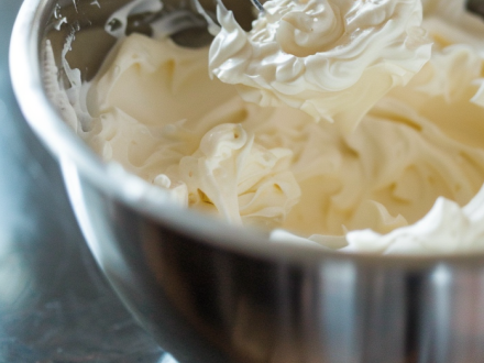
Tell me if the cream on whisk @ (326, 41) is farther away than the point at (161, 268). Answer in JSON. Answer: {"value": true}
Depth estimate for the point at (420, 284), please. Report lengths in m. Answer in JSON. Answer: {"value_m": 0.425}
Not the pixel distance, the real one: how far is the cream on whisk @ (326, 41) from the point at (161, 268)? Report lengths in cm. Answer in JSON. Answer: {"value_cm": 13.6}
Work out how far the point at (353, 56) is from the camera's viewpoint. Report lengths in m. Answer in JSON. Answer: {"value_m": 0.550}
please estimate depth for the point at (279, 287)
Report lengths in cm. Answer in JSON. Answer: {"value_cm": 43.5}
